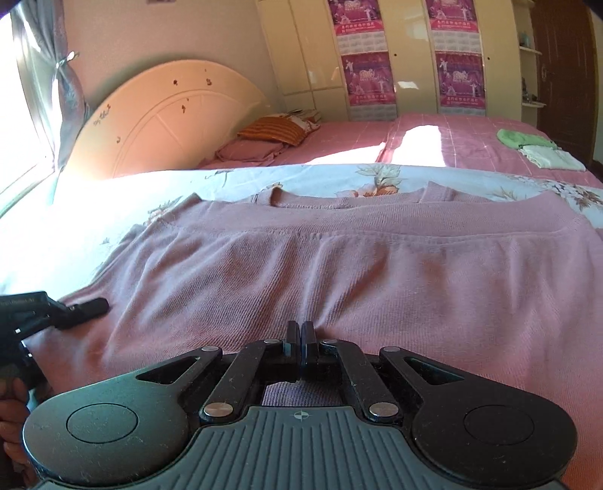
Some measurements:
What is the true 3D distance from the spot at (x=453, y=212) to the spot at (x=143, y=175)?
[1] 1.17m
[2] 0.60m
-> 2
Depth estimate for the spot at (x=231, y=196), please.
[1] 0.04m
[2] 0.35m
[3] 0.08m
[4] 0.16m
-> 2
what is distance between the spot at (x=345, y=75) and the spot at (x=270, y=96)
[1] 0.65m
[2] 0.93m
-> 1
Find the real distance, not the image one, between the spot at (x=287, y=148) and the spot at (x=231, y=196).
[1] 1.27m
[2] 2.28m
-> 1
How much distance separates the camera from the spot at (x=291, y=118)?
[1] 0.43m
[2] 0.83m
[3] 1.61m
[4] 3.13m
-> 3
